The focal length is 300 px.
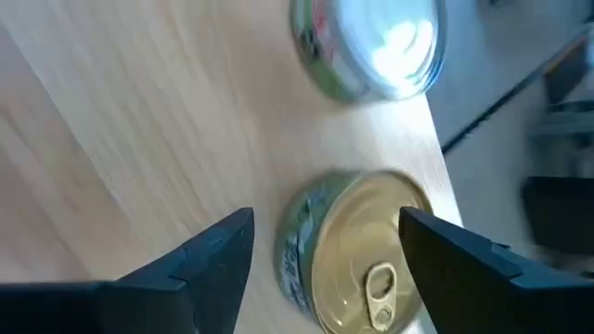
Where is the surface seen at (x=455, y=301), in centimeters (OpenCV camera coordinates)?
(3.8, 3.3, 7.5)

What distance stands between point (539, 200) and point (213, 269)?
3113mm

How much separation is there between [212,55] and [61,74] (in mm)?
116

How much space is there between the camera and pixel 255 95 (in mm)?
303

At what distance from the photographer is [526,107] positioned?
2685 mm

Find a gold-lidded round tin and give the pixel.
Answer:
(357, 250)

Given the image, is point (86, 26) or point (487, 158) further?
point (487, 158)

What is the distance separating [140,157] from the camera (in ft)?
0.808

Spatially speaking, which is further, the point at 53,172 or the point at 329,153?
the point at 329,153

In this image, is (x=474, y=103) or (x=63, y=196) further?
(x=474, y=103)

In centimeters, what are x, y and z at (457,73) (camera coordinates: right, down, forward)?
(105.8, -65.5, 207.2)

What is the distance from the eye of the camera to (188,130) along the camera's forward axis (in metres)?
0.268

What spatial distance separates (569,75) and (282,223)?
4.300m

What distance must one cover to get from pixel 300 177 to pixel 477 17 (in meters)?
2.578

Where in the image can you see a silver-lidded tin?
(371, 46)

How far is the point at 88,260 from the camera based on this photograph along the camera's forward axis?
0.227 m

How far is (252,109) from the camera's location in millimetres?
301

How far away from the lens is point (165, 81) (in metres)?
0.256

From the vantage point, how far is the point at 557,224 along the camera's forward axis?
96.68 inches
